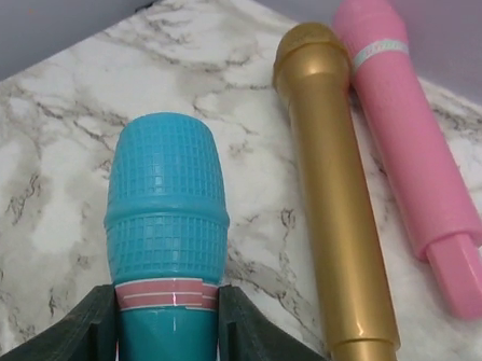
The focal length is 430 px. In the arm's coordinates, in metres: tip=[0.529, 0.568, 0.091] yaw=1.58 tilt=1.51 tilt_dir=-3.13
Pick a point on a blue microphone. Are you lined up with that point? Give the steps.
Blue microphone: pixel (166, 218)
Going straight down, the gripper lands at: (169, 297)
Offset right in the picture ≈ 0.002 m
Offset up in the picture ≈ 0.011 m
Picture right, in the arm's axes = (cos(yaw), sin(yaw)) = (cos(1.58), sin(1.58)) = (-0.009, 1.000)
Picture up, in the arm's axes = (-sin(yaw), cos(yaw)) = (-1.000, -0.009)
Move = offset right × picture right + offset up × picture up = 0.002 × (-0.009, 1.000) + 0.011 × (-1.000, -0.009) = (-0.011, 0.002) m
Goal = tip + move = (0.529, 0.568) + (-0.011, 0.002) = (0.518, 0.570) m
Length of the move = √((-0.011)² + 0.002²) = 0.011 m
Lined up (within 0.02 m)? 0.011 < 0.02, so yes
